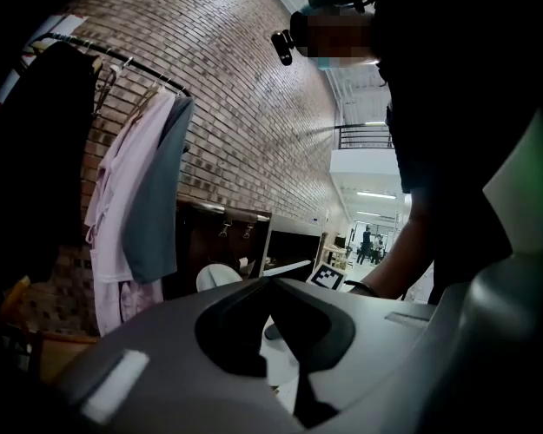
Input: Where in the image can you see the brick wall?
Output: (252,107)
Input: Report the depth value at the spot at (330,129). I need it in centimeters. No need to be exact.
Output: 283
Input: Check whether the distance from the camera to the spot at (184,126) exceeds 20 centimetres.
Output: yes
